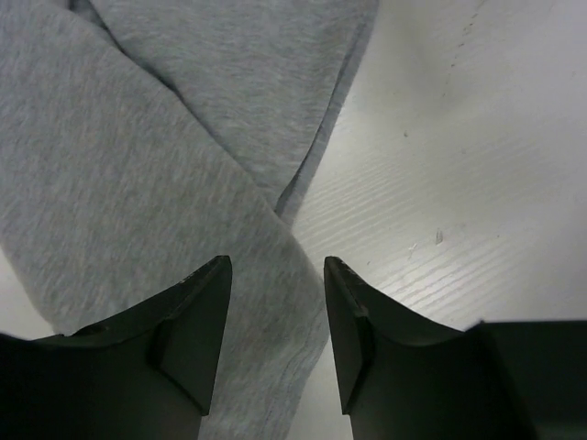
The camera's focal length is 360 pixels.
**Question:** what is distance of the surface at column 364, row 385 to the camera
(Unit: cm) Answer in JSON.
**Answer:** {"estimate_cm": 7.4}

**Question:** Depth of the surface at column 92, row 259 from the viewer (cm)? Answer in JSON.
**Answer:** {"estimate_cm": 19.1}

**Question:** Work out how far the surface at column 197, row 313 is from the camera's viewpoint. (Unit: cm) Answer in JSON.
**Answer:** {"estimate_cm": 10.1}

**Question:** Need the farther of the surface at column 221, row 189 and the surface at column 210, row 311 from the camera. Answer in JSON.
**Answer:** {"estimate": "surface at column 221, row 189"}

